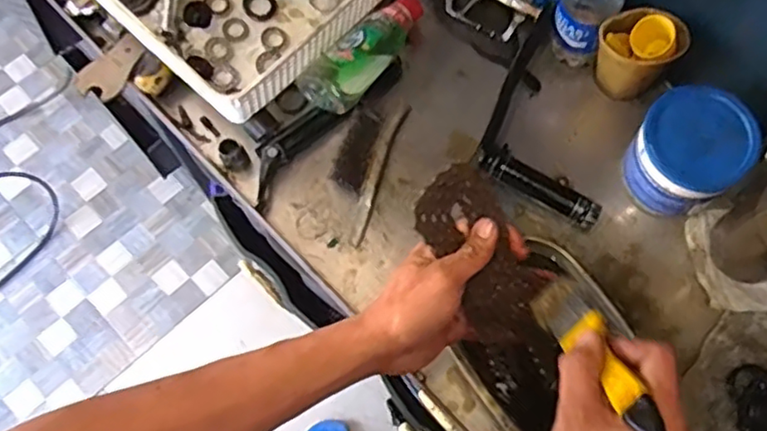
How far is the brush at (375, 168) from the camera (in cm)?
64.9
